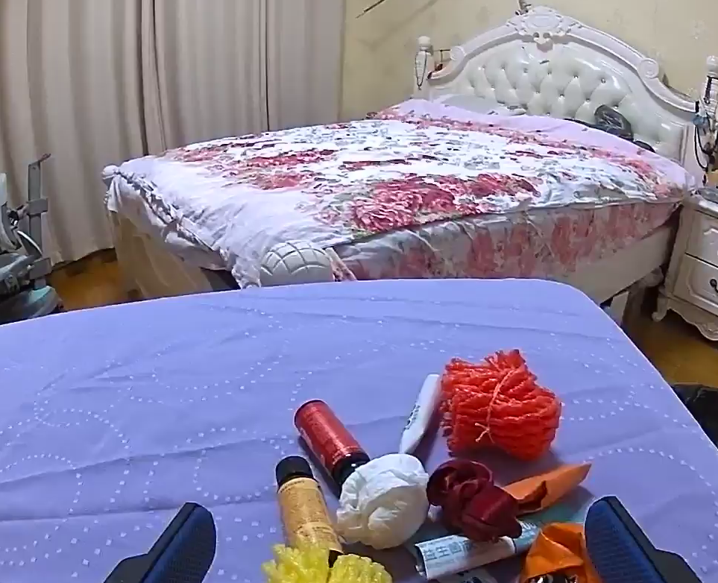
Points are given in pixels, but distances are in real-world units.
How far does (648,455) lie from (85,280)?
9.111ft

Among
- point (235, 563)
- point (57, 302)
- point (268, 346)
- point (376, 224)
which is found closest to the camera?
point (235, 563)

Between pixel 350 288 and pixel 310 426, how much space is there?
220 millimetres

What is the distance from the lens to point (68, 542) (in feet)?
0.62

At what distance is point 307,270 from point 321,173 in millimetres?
498

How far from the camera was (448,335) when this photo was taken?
36.4cm

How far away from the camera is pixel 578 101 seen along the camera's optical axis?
6.422ft

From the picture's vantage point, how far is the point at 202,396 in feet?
1.01

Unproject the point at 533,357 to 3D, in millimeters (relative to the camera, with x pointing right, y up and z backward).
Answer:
(133, -48, -330)

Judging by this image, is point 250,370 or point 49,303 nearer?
point 250,370

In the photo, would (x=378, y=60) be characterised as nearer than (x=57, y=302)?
No

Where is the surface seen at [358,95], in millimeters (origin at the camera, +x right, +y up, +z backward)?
(-30, 1498, -3244)

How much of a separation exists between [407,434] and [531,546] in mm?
95

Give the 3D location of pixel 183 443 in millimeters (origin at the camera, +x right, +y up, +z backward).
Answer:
(-113, -91, -263)

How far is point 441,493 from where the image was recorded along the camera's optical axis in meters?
0.19

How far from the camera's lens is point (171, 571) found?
73 mm

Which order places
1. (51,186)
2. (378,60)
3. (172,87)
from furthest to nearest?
1. (378,60)
2. (172,87)
3. (51,186)

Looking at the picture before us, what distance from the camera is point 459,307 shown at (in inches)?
16.08

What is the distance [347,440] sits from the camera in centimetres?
23.7

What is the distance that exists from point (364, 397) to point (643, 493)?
0.19m

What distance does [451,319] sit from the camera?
38.7 centimetres

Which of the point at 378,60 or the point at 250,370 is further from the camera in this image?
the point at 378,60

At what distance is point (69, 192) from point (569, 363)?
2761mm
